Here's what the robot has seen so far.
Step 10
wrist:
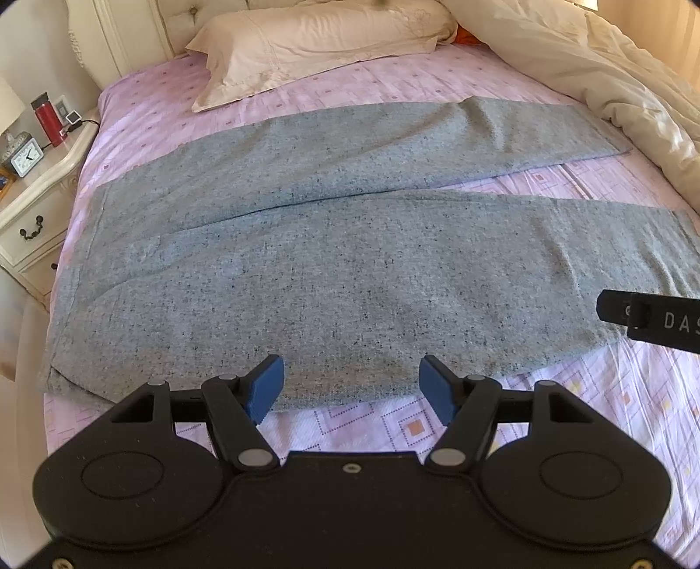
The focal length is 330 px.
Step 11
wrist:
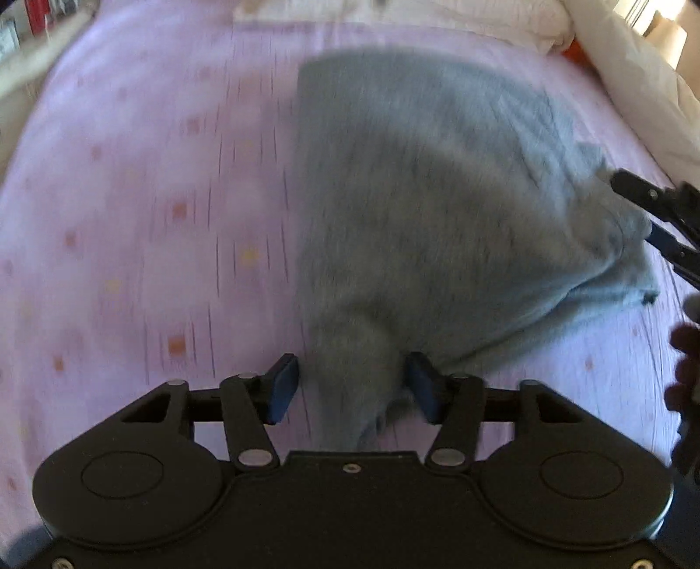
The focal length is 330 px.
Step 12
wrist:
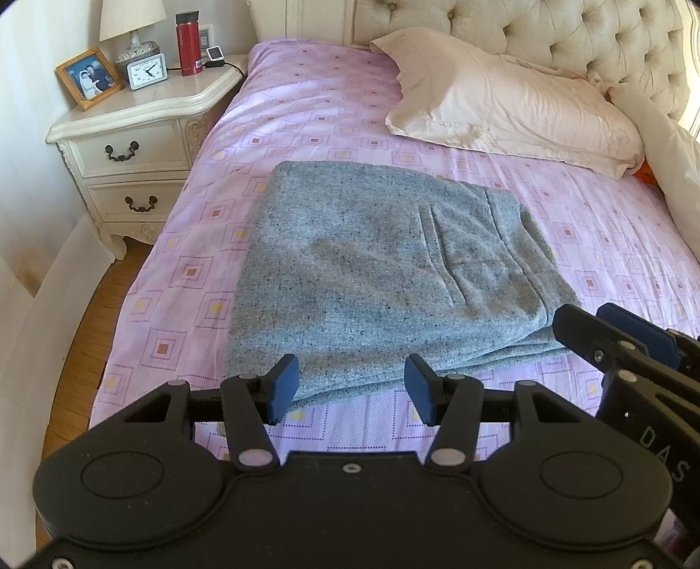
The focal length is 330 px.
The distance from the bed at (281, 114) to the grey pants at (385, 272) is 384 mm.
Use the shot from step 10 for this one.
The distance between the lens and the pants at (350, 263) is 263 mm.
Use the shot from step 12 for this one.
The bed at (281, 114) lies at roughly 466 mm from the camera.
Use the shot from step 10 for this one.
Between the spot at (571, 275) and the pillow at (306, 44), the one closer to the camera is the spot at (571, 275).
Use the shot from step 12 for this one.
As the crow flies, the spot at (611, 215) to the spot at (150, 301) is 627 mm.
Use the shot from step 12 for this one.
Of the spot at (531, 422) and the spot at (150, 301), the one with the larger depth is the spot at (150, 301).
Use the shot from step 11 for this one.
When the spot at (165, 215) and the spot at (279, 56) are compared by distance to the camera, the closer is the spot at (165, 215).
